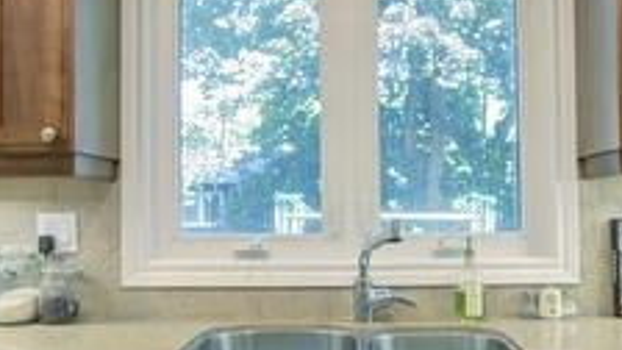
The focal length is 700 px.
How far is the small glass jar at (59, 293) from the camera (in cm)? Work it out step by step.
Opposite edges: (59, 255), (59, 324)
Physical size ≈ 19.3 cm
Size in the image = 324 − 255 = 69 px
Depth = focal length × physical size / size in the image = 700 × 19.3 / 69 = 195.8 cm
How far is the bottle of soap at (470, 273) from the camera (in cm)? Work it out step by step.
Opposite edges: (469, 236), (469, 319)
Physical size ≈ 23.9 cm
Size in the image = 319 − 236 = 83 px
Depth = focal length × physical size / size in the image = 700 × 23.9 / 83 = 201.6 cm
